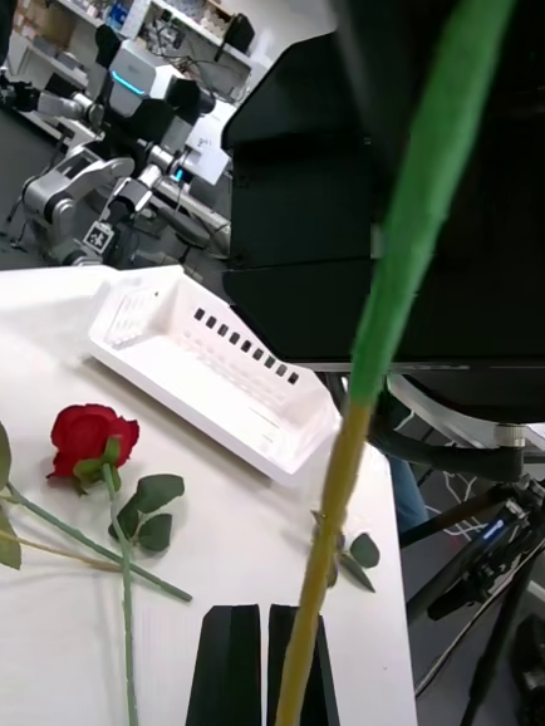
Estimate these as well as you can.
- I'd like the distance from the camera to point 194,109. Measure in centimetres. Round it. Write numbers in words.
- One hundred ninety-six centimetres
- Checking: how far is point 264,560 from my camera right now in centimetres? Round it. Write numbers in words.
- Fifty-two centimetres
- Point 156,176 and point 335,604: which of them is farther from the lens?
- Point 156,176
